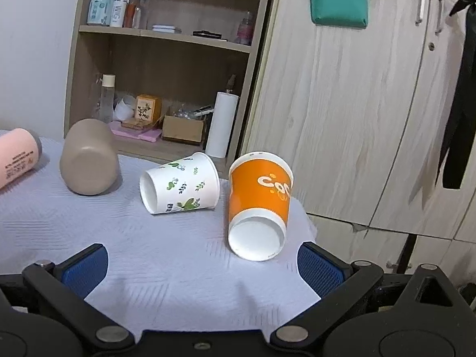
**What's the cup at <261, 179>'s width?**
I'd estimate 7 cm.

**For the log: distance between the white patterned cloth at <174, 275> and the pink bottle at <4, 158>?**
Best guess: 25 cm.

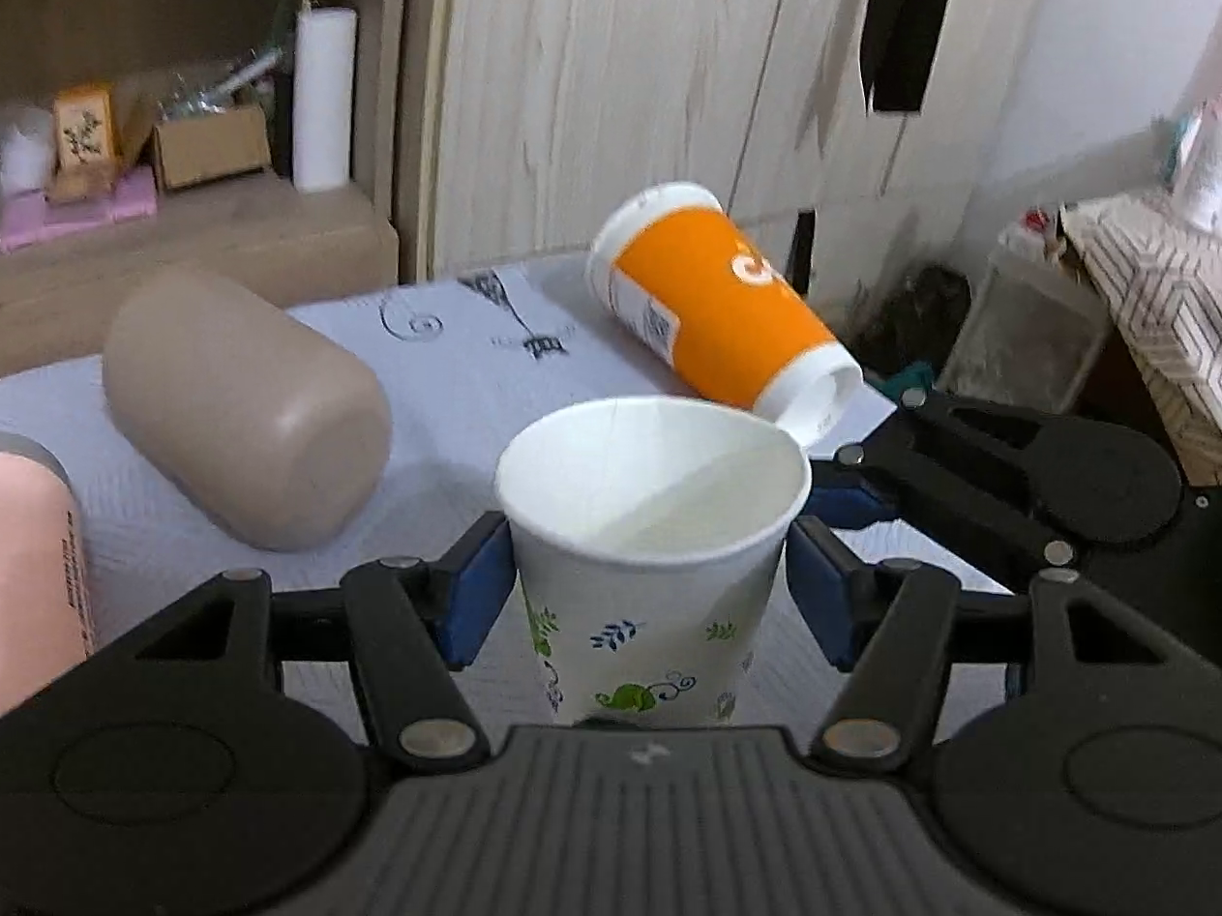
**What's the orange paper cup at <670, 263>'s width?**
I'd estimate 7 cm.

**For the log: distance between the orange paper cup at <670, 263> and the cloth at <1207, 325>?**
Best guess: 55 cm.

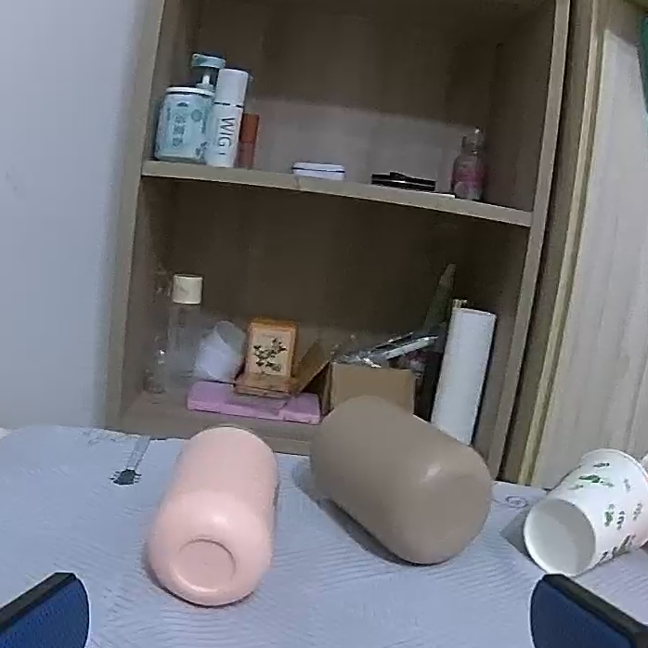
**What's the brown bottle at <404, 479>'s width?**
I'd estimate 8 cm.

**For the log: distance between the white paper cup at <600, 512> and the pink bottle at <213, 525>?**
Best guess: 24 cm.

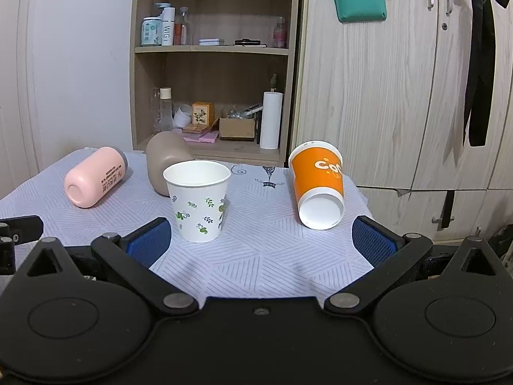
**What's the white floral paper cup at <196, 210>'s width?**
I'd estimate 6 cm.

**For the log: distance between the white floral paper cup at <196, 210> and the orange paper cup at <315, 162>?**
Best guess: 19 cm.

